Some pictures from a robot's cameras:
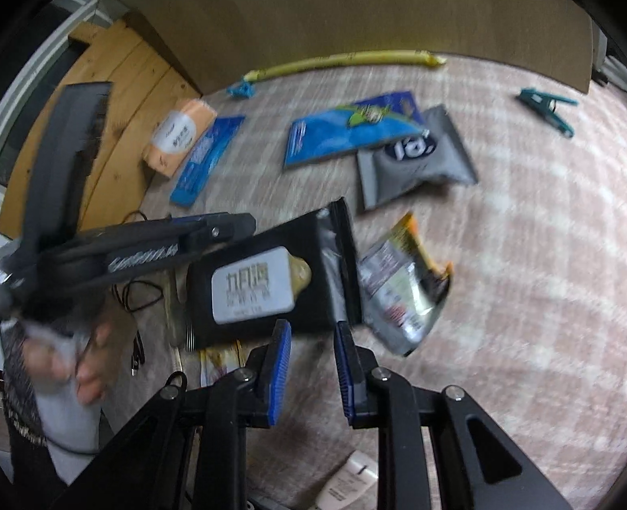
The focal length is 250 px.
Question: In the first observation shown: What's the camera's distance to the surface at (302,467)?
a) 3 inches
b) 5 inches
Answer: b

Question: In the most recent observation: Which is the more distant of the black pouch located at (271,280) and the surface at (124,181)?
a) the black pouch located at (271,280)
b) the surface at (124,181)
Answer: b

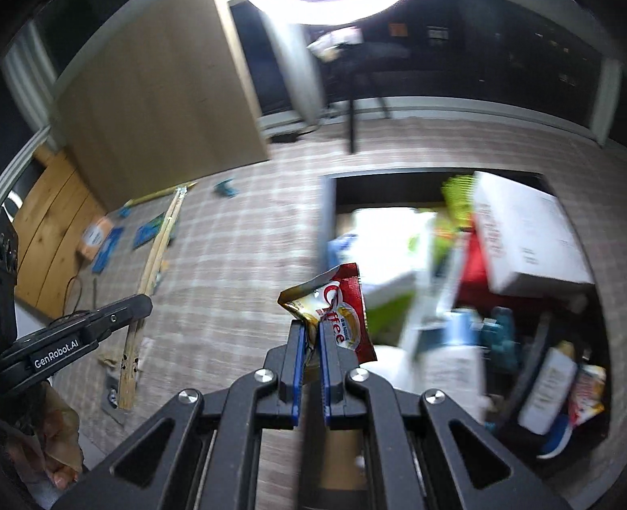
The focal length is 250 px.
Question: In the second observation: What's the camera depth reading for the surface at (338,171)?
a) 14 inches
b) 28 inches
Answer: a

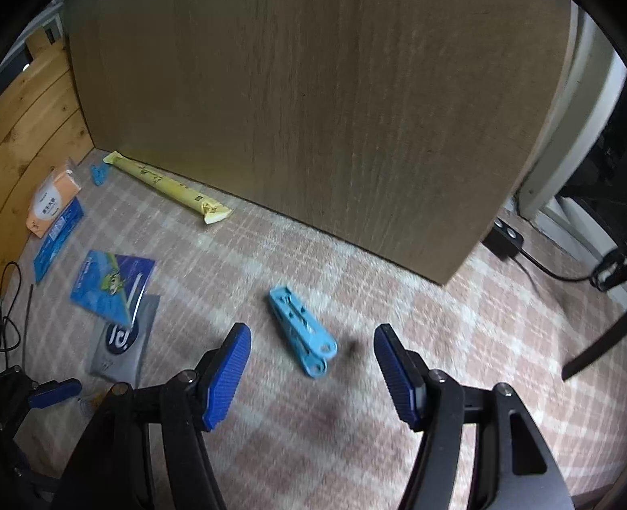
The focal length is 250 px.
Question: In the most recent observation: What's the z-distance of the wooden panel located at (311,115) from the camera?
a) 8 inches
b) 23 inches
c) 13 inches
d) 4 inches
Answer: d

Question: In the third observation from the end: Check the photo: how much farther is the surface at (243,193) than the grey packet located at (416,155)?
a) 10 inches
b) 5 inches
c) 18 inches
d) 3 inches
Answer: d

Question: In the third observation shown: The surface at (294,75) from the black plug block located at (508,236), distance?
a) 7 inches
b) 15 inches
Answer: a

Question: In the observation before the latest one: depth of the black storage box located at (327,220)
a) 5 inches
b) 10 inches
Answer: b

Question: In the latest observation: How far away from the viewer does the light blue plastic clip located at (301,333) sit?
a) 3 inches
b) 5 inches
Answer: b

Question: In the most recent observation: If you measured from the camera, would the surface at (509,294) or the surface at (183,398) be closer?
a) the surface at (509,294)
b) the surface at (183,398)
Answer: b

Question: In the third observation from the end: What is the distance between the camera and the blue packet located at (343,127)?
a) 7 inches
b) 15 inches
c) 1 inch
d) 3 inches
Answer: a

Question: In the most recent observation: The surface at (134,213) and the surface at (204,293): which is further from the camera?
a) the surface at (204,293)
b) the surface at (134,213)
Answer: b

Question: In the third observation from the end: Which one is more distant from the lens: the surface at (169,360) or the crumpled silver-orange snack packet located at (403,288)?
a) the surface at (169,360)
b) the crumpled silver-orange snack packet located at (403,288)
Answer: a

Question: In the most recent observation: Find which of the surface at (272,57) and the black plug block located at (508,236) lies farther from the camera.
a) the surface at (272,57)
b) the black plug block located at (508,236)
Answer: b

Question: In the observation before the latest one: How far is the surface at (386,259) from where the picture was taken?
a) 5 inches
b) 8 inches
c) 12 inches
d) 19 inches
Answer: b

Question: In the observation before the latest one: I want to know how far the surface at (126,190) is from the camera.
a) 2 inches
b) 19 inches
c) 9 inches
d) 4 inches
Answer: b

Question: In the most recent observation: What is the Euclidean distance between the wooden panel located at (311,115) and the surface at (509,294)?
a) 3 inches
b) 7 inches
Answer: b

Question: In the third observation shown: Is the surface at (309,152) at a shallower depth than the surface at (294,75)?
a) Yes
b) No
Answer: b

